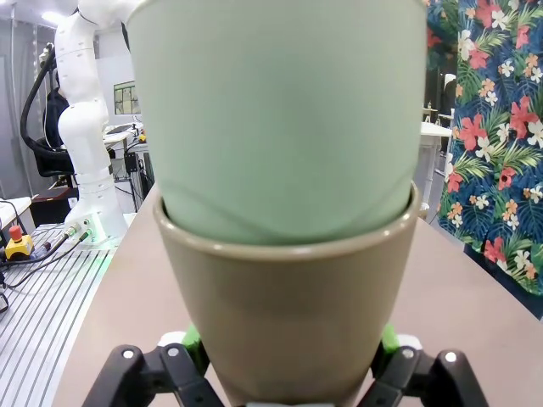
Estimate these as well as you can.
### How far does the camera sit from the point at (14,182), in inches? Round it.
It's about 122 in away.

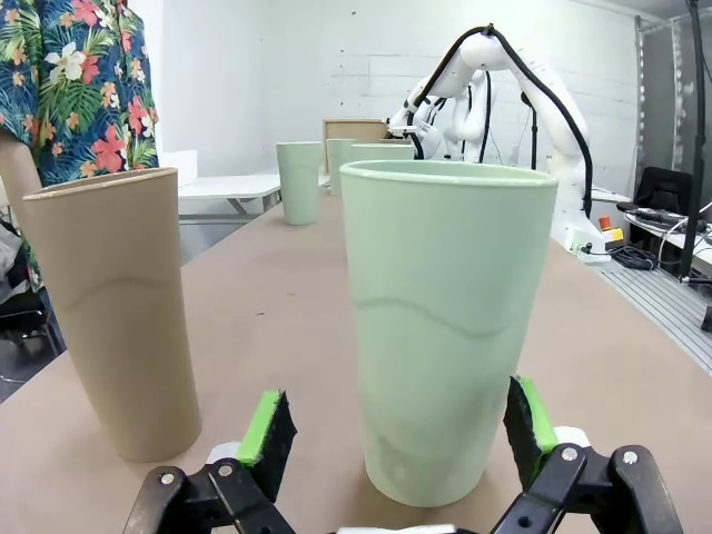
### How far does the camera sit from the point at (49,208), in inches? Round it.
It's about 6 in away.

